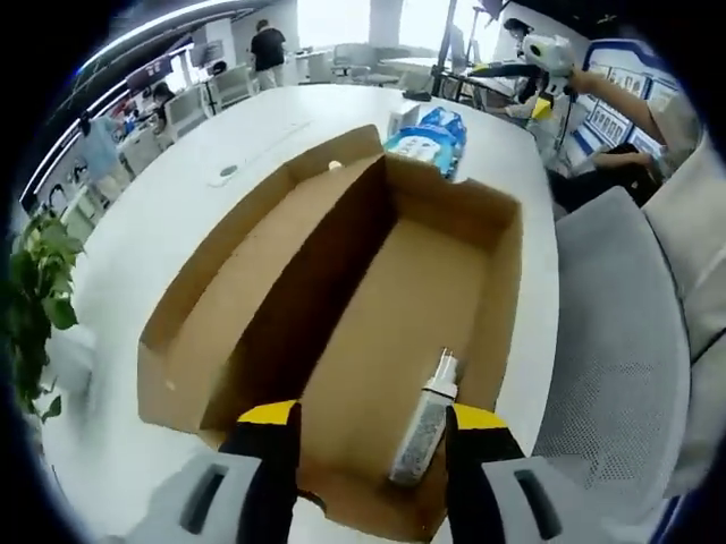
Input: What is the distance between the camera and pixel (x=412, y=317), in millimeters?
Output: approx. 229 millimeters
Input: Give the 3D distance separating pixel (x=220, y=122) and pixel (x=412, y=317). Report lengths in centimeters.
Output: approx. 90.2 centimeters
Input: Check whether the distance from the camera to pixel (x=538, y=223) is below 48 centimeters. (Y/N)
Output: Y
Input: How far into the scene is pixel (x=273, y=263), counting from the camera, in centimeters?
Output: approx. 16.3 centimeters
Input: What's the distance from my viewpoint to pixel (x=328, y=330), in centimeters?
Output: approx. 22.1 centimeters
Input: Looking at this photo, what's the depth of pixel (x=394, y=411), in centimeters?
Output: approx. 18.8 centimeters
